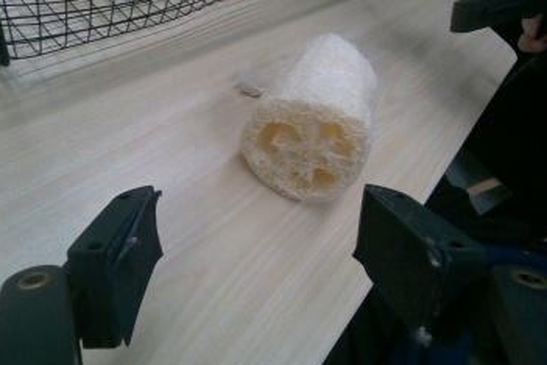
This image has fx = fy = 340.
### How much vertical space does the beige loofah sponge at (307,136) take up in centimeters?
6.6 cm

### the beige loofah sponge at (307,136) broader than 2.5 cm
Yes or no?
yes

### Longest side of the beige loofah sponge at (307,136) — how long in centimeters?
9.1 cm

